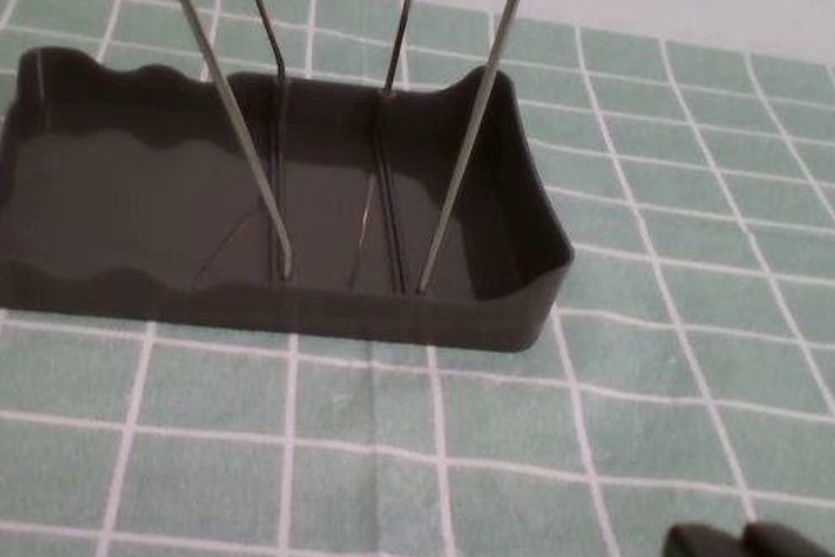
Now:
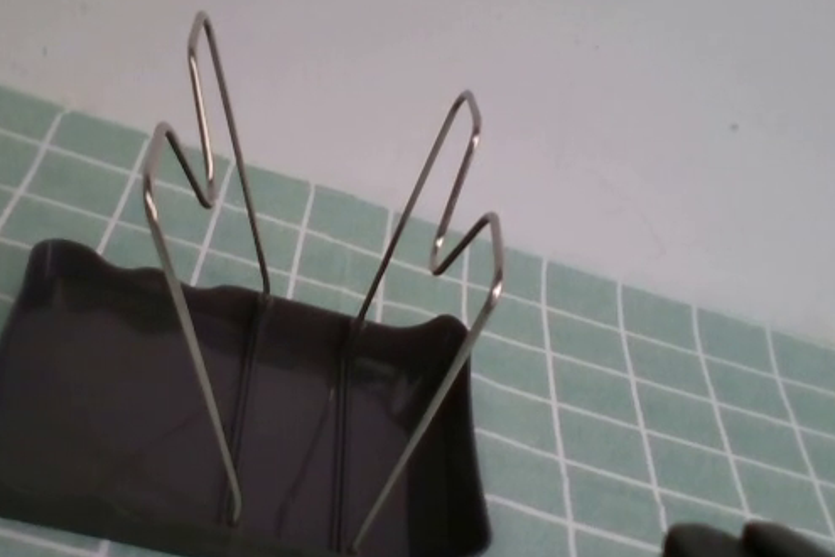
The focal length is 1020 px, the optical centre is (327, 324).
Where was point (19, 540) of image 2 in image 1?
[57, 330]
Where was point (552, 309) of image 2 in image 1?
[594, 73]
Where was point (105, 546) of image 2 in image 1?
[152, 327]
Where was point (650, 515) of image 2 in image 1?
[740, 243]
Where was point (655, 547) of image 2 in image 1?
[753, 271]
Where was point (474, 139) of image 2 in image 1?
out of view
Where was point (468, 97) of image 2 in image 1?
out of view
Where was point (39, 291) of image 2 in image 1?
[37, 103]
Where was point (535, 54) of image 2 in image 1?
out of view
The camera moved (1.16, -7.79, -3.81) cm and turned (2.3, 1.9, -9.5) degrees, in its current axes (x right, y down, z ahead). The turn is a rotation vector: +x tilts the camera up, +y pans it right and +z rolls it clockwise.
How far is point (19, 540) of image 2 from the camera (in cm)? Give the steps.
In image 1: (57, 330)
Lens distortion: small
Without the rotation = (57, 330) rotated by (-2.3, -1.9, 9.5) degrees = (20, 323)
Parallax in y = 323 - 540 = -217 px
Pixels from centre = 323 - 324 = -1 px
Depth = (focal length * move down - pixels from centre * move ahead) / parallax = (1020 * (-7.79) - (-1) * (-3.81)) / (-217) = (-7945.8 - 3.81) / (-217) = -7949.61 / (-217) = 36.6 cm
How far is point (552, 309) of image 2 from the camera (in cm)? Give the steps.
In image 1: (594, 73)
Lens distortion: small
Without the rotation = (594, 73) rotated by (-2.3, -1.9, 9.5) degrees = (590, 162)
Parallax in y = 162 - 309 = -147 px
Pixels from centre = 162 - 324 = -162 px
Depth = (focal length * move down - pixels from centre * move ahead) / parallax = (1020 * (-7.79) - (-162) * (-3.81)) / (-147) = (-7945.8 - 617.22) / (-147) = -8563.02 / (-147) = 58.3 cm
